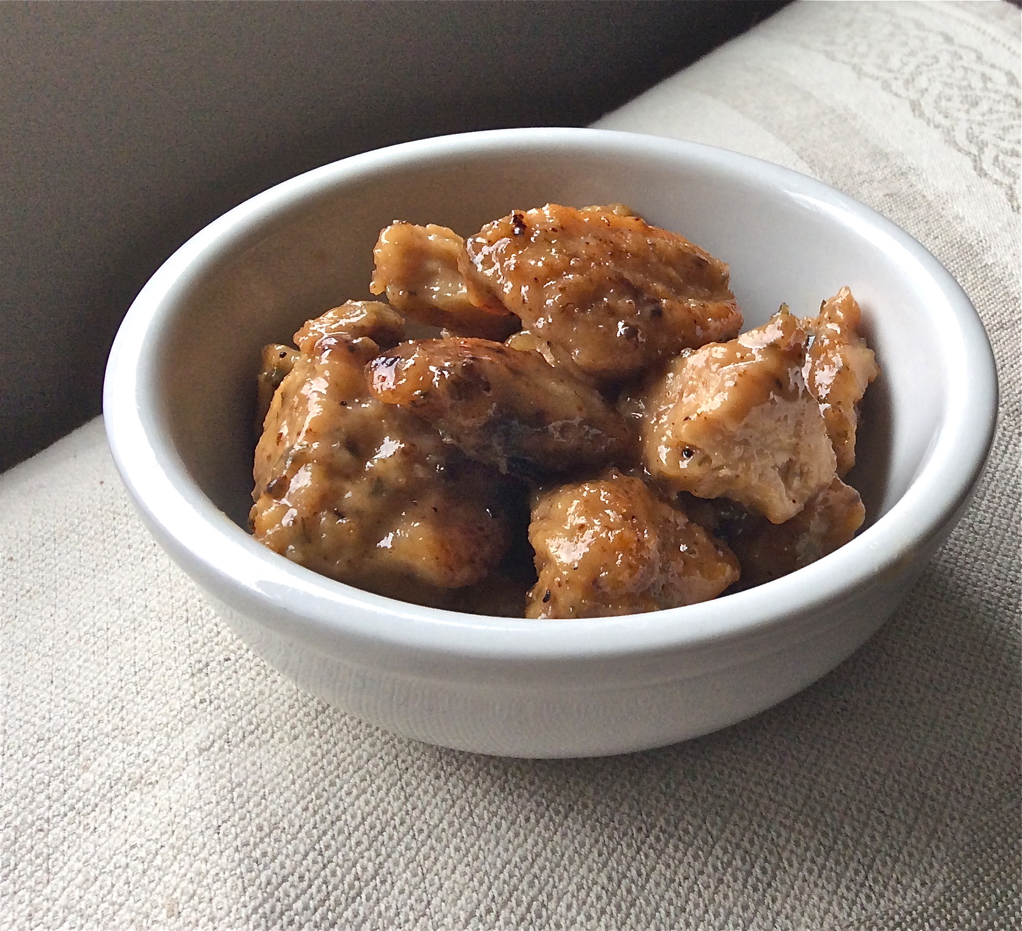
please estimate depth for the glazed chicken piece at 369,473
(Unit: m)
0.211 m
Tell me the distance from the viewpoint to the spot at 981,757. (Unit: m)
0.222 m
What is the direct line distance between the spot at 181,363 and the glazed chicken piece at 369,473 in m?
0.037 m
hey which is further back, the spot at 74,570 or the spot at 181,363
The spot at 74,570
Along the viewing direction, how far away is the spot at 375,542 in m?
0.208 m
